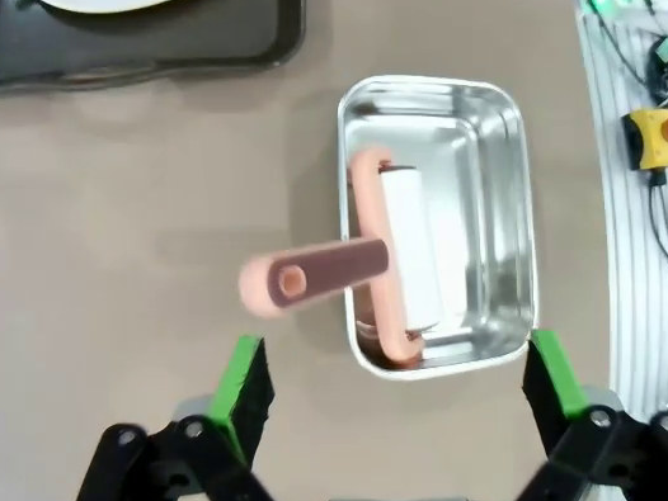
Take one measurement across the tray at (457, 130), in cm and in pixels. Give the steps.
Actual span ≈ 18.6 cm
Edge pixels: (427, 78), (446, 373)
Span in the image = √((446 - 427)² + (373 - 78)²) = 296 px
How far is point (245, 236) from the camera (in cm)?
30.2
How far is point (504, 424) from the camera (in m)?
0.34
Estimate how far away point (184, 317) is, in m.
0.29
